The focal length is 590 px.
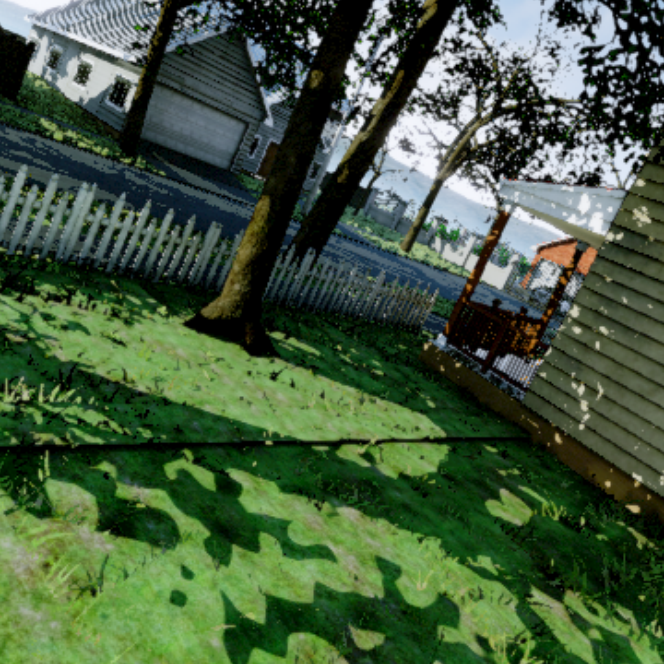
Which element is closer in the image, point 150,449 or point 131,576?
point 131,576

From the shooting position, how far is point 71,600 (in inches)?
124

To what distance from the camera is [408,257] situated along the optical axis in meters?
31.0

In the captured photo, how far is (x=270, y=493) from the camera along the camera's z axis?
4806mm

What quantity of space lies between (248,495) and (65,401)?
1.56 meters

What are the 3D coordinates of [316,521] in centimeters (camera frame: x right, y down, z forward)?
(-13, 138, 475)

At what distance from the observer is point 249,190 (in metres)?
26.6

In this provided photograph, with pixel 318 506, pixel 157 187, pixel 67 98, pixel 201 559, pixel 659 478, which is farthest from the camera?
pixel 67 98

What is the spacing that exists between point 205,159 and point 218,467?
2308 centimetres

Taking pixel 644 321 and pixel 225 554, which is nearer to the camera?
pixel 225 554

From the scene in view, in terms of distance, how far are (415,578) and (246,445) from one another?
1695 mm

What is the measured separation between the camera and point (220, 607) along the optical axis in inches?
140

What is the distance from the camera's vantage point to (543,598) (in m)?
4.98

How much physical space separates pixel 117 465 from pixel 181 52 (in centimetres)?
1146

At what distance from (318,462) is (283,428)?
47 centimetres

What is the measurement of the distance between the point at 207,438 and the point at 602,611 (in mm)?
3639

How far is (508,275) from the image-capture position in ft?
119

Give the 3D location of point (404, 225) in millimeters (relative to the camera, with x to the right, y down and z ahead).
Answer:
(5243, -7897, 42317)

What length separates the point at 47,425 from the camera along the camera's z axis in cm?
423

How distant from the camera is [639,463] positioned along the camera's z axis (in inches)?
323

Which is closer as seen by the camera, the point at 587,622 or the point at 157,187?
the point at 587,622

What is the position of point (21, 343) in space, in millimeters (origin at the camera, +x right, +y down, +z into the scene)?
(-2679, 74, 5094)

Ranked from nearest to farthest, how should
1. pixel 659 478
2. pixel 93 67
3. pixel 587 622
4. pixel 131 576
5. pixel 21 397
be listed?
pixel 131 576 → pixel 21 397 → pixel 587 622 → pixel 659 478 → pixel 93 67
